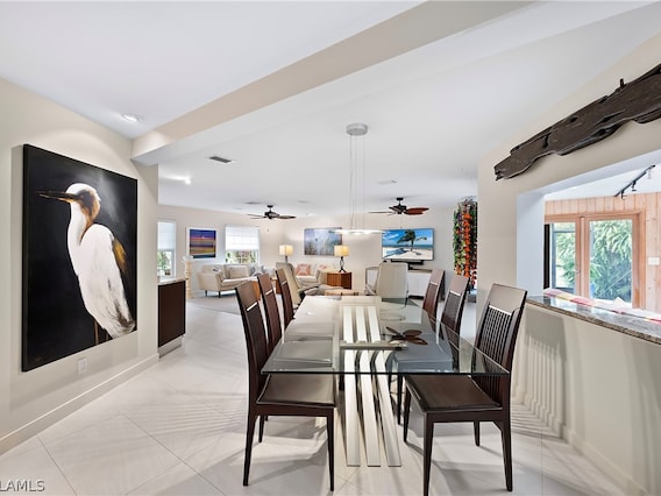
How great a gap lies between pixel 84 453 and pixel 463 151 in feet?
13.0

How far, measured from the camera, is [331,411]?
158 cm

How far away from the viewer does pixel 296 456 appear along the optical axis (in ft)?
6.01

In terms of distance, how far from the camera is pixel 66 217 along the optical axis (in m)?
2.21

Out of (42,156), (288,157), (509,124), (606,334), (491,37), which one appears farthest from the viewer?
(288,157)

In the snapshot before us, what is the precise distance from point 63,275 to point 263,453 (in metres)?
1.92

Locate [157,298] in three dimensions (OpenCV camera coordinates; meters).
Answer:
(-1.92, 0.56, 3.31)

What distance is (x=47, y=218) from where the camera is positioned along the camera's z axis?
2071 millimetres

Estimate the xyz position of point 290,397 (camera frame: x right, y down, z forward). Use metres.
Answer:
(-0.22, 0.84, 1.65)

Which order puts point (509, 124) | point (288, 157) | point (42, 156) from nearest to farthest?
point (42, 156) < point (509, 124) < point (288, 157)

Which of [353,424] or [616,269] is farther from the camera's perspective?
[616,269]

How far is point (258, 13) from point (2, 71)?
1.70 meters

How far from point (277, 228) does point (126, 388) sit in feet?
25.3

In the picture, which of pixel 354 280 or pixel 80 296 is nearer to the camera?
pixel 80 296

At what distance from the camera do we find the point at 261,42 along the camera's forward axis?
1.52 meters

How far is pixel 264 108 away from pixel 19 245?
1.82 metres

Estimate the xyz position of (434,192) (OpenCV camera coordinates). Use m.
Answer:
(1.96, -1.04, 5.51)

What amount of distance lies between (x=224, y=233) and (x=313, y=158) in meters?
6.20

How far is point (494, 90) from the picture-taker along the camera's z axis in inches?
75.0

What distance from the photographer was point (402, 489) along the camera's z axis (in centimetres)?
158

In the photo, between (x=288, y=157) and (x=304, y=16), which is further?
(x=288, y=157)

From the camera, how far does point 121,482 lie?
164cm

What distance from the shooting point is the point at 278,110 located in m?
1.88
